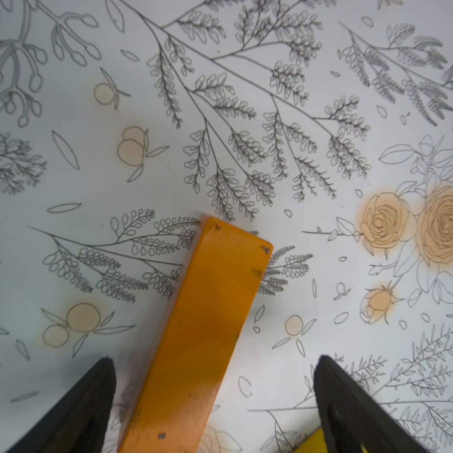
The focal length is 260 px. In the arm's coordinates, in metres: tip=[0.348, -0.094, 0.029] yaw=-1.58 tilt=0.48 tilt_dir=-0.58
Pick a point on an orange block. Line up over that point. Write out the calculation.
Orange block: pixel (210, 314)
Spot straight below the gripper: (210, 368)
Gap right in the image ≈ 0.000 m
Gap up in the image ≈ 0.020 m
Image right, in the arm's axes = (cos(yaw), sin(yaw)) = (cos(-1.58), sin(-1.58)) = (-0.009, -1.000)
Image up, in the arm's axes = (-sin(yaw), cos(yaw)) = (1.000, -0.009)
Move = gap right × image right + gap up × image up = 0.000 × (-0.009, -1.000) + 0.020 × (1.000, -0.009) = (0.020, 0.000) m
New position = tip + move = (0.348, -0.094) + (0.020, 0.000) = (0.368, -0.094) m
Distance to move = √(0.020² + 0.000²) = 0.02000 m
Lined up before moving (within 0.02 m)? 0.02000 ≥ 0.02, so no
